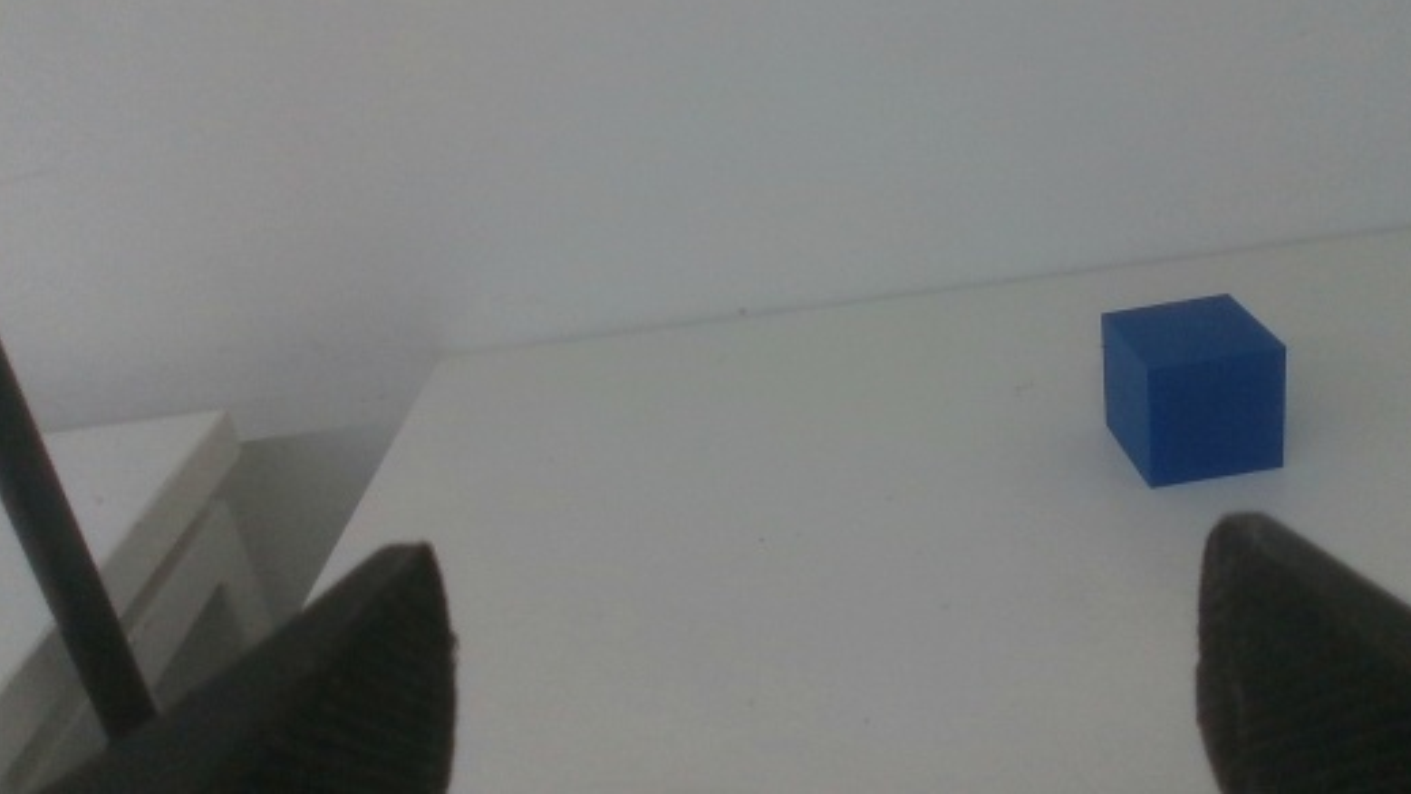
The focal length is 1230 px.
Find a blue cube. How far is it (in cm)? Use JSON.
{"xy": [1192, 354], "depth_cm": 42.5}
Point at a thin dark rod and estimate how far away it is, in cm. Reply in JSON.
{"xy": [69, 602], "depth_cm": 39.8}
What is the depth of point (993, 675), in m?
0.36
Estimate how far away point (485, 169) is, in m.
0.60
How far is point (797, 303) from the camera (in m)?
0.63
